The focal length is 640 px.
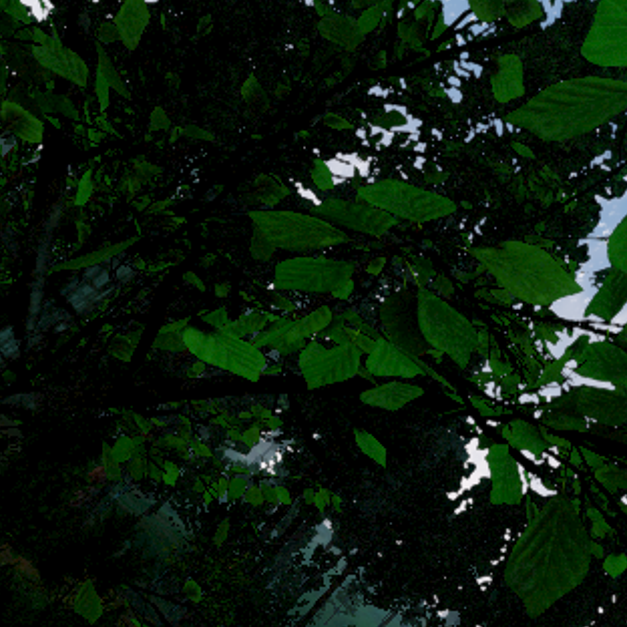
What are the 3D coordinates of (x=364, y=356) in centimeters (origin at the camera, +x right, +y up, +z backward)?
(316, -260, -3731)

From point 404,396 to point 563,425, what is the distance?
153cm

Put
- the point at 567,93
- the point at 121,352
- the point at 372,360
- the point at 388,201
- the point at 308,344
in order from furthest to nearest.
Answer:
the point at 121,352 > the point at 308,344 > the point at 372,360 > the point at 388,201 > the point at 567,93

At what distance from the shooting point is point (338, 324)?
6.55ft

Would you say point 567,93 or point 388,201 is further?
point 388,201

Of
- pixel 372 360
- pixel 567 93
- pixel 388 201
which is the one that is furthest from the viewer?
pixel 372 360

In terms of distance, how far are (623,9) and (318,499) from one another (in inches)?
295

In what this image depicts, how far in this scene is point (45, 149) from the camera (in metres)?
4.48

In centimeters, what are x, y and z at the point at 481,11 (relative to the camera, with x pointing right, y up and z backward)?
(112, 198, -426)

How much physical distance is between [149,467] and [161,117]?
3.34 metres

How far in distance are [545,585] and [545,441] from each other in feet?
6.11

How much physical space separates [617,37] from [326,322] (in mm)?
1256

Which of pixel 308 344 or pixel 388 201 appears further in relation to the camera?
pixel 308 344

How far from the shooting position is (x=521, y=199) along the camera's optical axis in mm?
7396

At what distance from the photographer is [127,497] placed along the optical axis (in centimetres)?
6741

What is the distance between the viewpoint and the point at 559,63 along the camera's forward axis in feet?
137

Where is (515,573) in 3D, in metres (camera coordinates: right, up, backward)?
(0.67, -0.86, -2.03)

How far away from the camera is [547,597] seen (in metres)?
1.96

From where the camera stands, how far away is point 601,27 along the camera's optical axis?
881 mm

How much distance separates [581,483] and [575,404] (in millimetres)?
1544

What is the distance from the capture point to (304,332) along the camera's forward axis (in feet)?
6.54

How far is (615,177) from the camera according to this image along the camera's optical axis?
42243 mm

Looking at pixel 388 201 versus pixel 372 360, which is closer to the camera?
pixel 388 201
